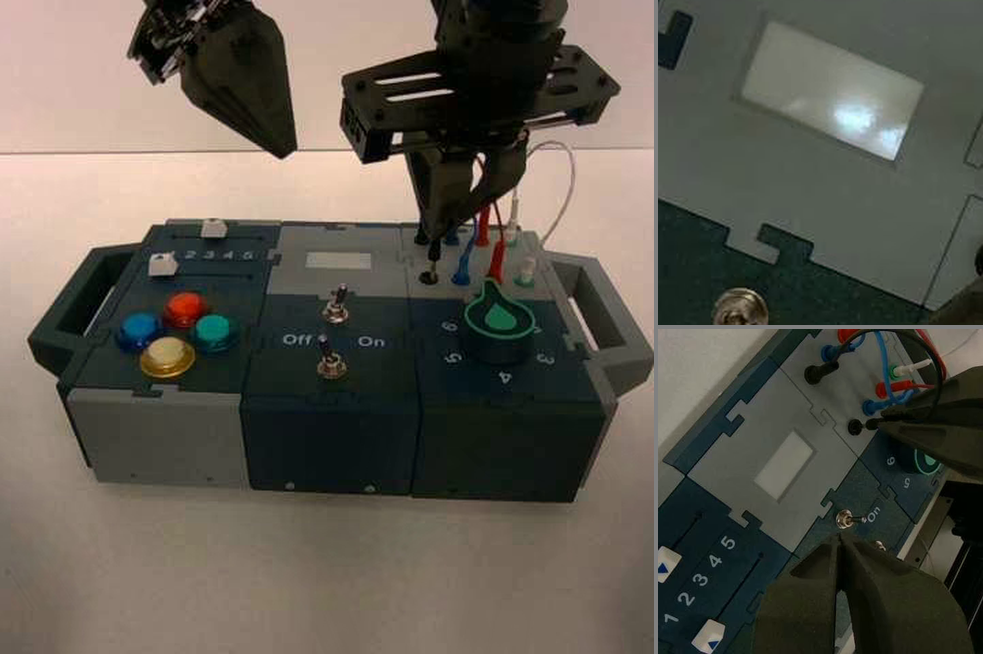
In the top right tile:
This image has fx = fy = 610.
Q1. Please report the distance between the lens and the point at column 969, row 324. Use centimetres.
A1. 9.9 centimetres

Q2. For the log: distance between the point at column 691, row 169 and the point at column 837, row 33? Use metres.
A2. 0.058 metres

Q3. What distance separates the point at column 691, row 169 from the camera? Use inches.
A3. 7.6 inches

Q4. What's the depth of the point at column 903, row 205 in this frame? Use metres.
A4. 0.179 metres

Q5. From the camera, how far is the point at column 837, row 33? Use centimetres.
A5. 18.1 centimetres

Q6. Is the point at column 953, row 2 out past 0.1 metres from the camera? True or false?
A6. true

